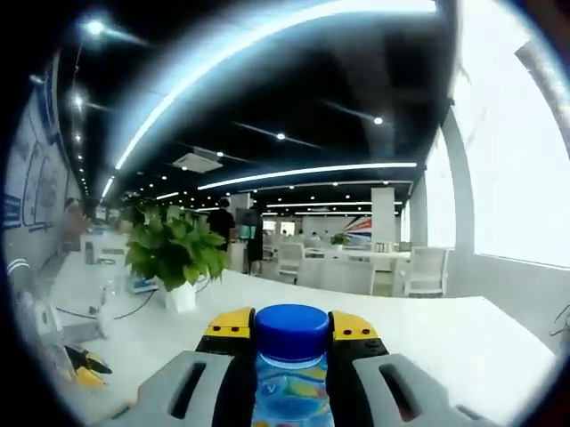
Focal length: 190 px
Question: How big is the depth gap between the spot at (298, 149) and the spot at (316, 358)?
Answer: 3.38 metres

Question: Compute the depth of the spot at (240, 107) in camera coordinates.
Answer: 2.36 metres

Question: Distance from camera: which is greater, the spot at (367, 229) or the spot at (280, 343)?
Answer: the spot at (367, 229)

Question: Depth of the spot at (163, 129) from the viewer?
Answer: 2.56 metres

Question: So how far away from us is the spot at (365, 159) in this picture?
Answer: 3.56 metres

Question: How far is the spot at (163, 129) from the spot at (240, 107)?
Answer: 1.60 metres

